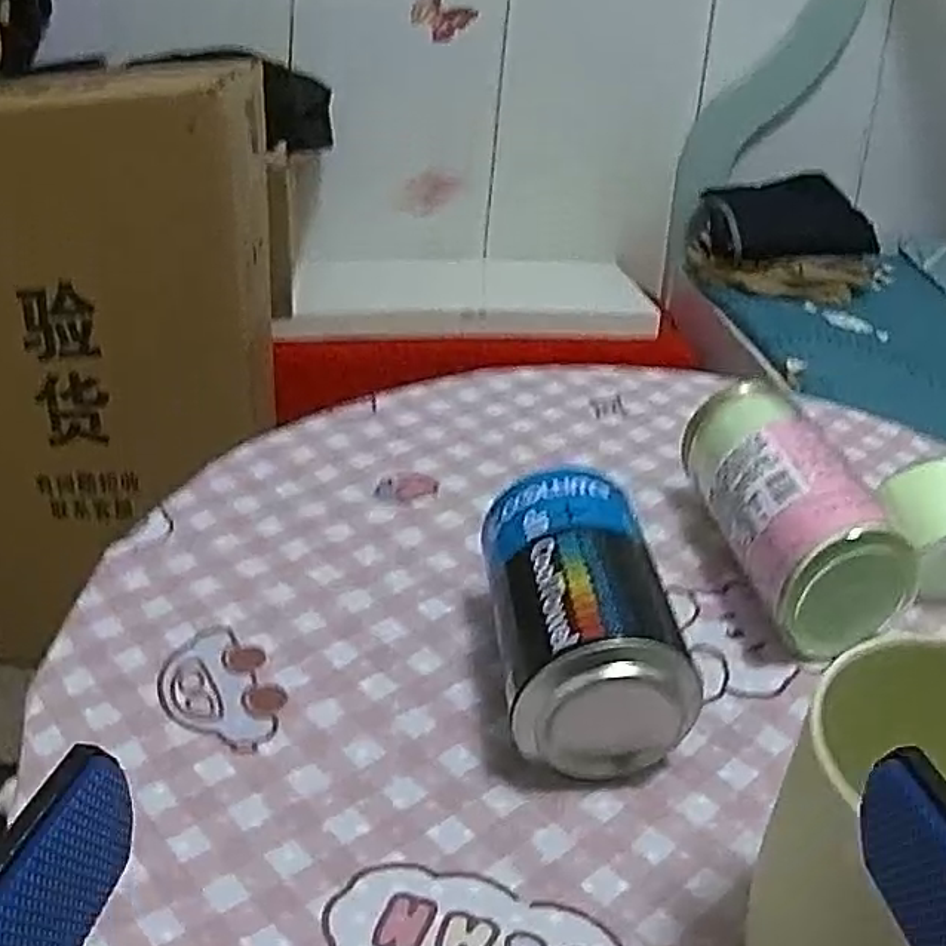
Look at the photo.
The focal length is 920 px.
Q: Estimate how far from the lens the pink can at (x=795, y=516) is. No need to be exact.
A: Around 36 cm.
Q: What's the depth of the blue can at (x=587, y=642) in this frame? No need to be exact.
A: Around 29 cm.
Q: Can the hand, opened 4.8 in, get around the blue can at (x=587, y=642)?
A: Yes.
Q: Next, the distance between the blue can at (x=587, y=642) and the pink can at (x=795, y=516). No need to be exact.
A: Around 13 cm.
